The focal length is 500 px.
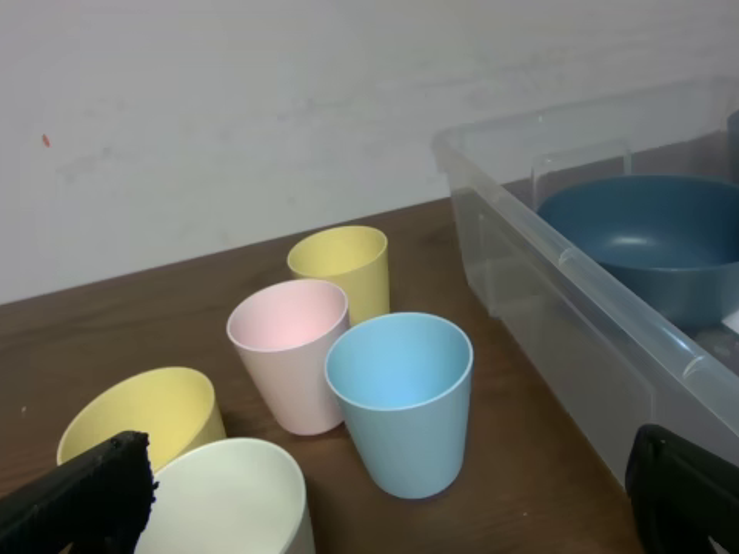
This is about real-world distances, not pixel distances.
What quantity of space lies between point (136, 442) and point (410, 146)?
0.534 m

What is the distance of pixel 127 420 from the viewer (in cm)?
27.7

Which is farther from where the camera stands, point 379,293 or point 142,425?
point 379,293

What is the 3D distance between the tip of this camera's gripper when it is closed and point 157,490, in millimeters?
163

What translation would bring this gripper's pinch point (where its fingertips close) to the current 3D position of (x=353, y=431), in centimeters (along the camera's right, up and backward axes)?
(-0.9, -4.6, -16.3)

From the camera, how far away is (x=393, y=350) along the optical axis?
292 millimetres

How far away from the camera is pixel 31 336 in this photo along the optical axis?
19.55 inches

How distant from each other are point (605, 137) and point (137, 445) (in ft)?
1.459

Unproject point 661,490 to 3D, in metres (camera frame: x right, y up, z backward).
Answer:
(0.042, -0.031, -0.071)

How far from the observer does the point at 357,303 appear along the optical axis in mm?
358

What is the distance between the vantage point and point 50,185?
52.4 cm

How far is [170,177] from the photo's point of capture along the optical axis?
21.46 inches

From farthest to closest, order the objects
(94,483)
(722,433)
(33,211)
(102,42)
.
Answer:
(33,211) → (102,42) → (722,433) → (94,483)

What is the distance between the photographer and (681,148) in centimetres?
43.8

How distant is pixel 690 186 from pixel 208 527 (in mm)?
408

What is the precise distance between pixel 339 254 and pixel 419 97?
0.256 m

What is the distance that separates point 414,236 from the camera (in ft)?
1.806

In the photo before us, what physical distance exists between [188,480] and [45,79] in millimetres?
445

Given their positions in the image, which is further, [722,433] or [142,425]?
[142,425]

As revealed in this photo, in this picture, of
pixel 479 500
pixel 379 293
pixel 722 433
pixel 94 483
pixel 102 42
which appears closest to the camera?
pixel 94 483

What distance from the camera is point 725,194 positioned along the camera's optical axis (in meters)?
0.360

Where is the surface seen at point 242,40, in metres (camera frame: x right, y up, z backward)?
(-0.127, 0.236, -0.500)

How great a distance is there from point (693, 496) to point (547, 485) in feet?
0.742

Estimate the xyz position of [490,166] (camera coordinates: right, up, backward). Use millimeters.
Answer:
(101, 92, -415)

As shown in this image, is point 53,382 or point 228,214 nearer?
point 53,382

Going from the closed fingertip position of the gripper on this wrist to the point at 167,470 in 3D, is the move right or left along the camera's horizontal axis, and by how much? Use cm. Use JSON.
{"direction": "left", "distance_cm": 8.9}

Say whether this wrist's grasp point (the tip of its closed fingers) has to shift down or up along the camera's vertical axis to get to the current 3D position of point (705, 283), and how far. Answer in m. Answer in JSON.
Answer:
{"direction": "up", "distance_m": 0.029}
